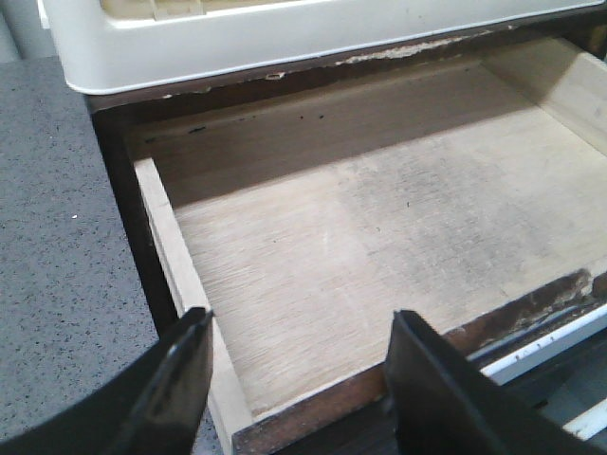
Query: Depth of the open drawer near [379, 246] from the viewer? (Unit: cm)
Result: 26.5
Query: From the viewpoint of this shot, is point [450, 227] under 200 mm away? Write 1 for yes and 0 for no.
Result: 0
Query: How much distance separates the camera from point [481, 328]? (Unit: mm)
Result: 155
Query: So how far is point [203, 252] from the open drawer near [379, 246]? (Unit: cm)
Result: 9.8
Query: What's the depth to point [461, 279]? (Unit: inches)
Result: 10.0
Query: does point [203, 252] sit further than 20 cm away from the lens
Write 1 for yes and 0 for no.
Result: 1
